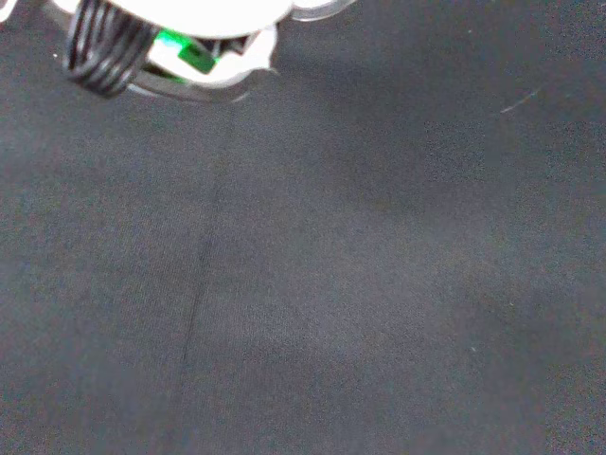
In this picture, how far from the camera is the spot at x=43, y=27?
Around 23.5cm.
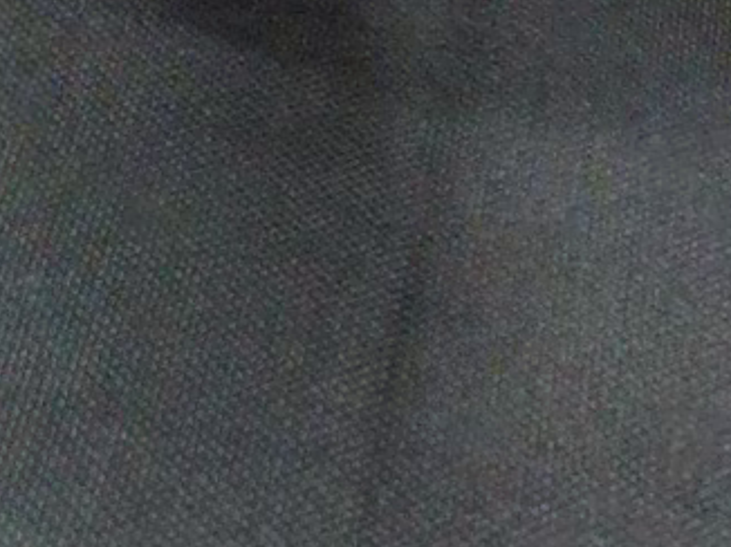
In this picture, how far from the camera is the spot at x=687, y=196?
Around 11.9cm.
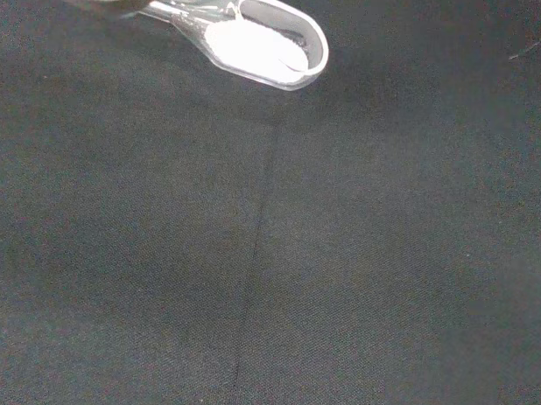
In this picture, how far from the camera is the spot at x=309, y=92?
Around 25.2cm.
